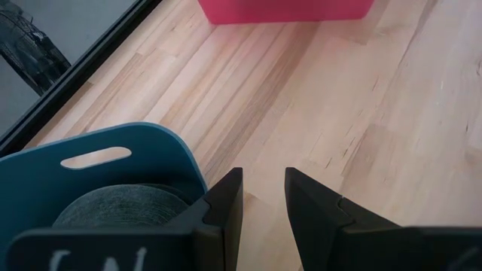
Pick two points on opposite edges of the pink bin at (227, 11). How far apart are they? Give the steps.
Real size: about 22.8 cm
Edges: (205, 12), (367, 12)
Size in pixels = 367 - 205 = 162 px
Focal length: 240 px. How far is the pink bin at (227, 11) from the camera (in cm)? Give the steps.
Distance = focal length * real size / size in pixels = 240 * 22.8 / 162 = 33.8 cm
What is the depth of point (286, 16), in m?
0.350
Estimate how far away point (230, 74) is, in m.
0.339
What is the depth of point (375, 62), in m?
0.311
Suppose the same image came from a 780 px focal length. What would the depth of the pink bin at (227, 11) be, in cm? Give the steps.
Distance = focal length * real size / size in pixels = 780 * 22.8 / 162 = 109.8 cm
